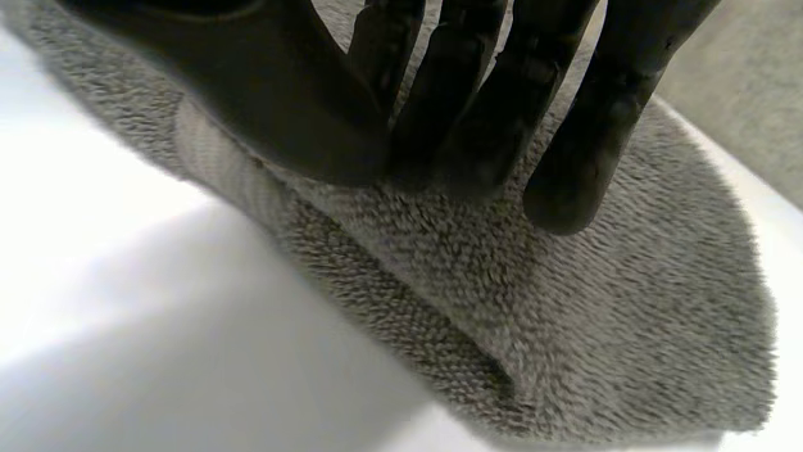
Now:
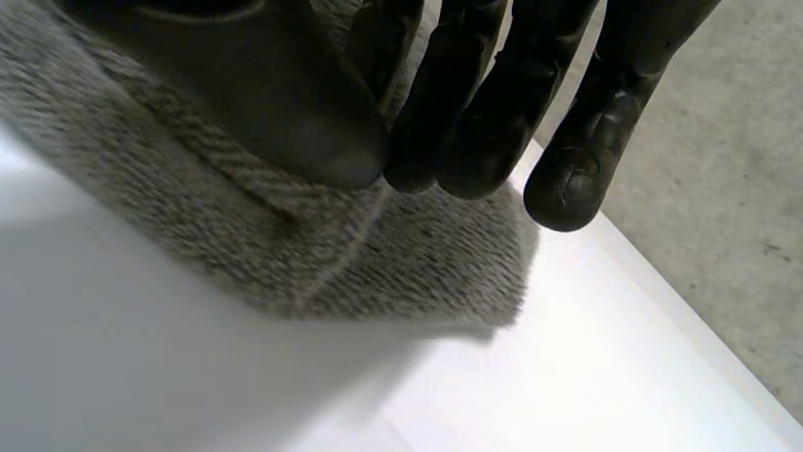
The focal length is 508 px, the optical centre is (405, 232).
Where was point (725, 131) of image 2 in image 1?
out of view
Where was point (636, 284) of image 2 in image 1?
out of view
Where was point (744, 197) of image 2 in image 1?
out of view
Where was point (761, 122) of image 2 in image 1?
out of view
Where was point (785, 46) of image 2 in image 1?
out of view
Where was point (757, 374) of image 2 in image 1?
out of view
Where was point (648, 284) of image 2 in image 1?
out of view
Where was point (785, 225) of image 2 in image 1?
out of view
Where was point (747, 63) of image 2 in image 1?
out of view
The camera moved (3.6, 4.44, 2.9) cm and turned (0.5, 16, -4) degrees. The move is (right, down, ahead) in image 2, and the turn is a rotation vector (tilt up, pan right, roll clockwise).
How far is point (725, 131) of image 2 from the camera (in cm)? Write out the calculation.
Match in image 1: out of view, so can't triangulate
Depth ≈ 55.1 cm
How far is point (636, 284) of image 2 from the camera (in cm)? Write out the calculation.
Match in image 1: out of view, so can't triangulate
Depth ≈ 50.5 cm
